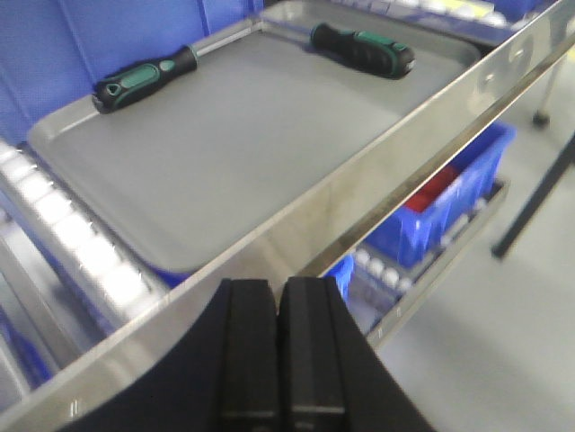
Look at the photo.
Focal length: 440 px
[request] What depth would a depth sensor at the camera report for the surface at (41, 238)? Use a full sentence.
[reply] The camera's distance to the surface at (41, 238) comes out to 13.1 in.
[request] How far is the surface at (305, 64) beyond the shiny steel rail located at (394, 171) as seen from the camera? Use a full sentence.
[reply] The depth offset of the surface at (305, 64) relative to the shiny steel rail located at (394, 171) is 4.0 in.
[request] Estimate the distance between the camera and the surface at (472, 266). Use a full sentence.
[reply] Measured from the camera, the surface at (472, 266) is 56.7 in away.
